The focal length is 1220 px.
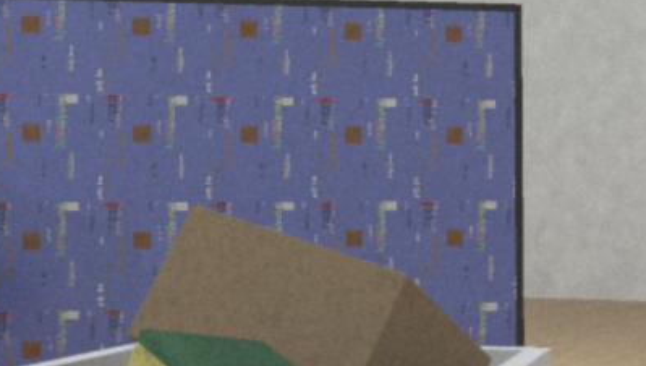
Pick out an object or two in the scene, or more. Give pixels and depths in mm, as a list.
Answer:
- box (314, 314): 583 mm
- monitor (216, 117): 1214 mm

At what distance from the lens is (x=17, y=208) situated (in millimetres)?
1189

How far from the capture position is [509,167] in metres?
1.25

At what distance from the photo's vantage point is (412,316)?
1.919ft

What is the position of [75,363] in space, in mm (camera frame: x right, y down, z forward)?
(-137, 100, 684)

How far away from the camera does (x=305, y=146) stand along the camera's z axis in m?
1.22

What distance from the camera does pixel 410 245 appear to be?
1.23 m

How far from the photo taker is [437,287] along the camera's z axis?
123.4 cm

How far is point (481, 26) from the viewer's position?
49.15 inches

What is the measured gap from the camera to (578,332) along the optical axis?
2.63 metres

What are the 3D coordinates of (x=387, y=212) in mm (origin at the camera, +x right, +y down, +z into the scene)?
(66, 30, 1231)
